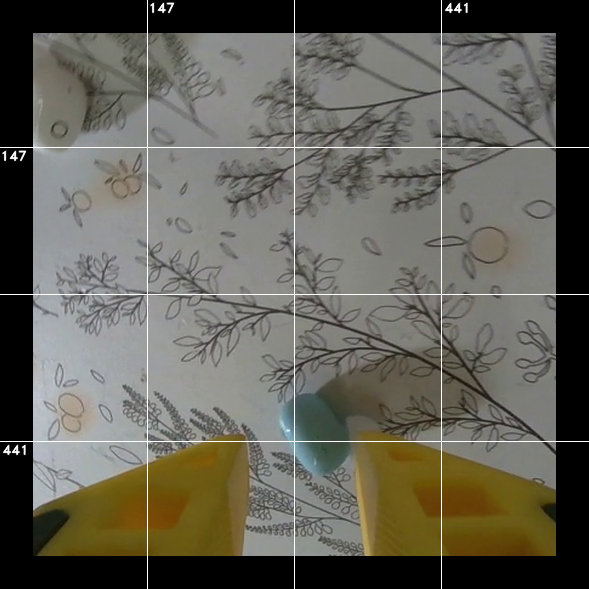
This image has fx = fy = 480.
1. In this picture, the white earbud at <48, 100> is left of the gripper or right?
Left
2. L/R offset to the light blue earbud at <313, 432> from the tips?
4 millimeters to the right
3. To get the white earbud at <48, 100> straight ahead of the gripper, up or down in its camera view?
Up
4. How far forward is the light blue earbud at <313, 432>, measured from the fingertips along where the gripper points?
23 millimeters
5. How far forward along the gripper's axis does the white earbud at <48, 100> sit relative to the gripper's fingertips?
52 millimeters
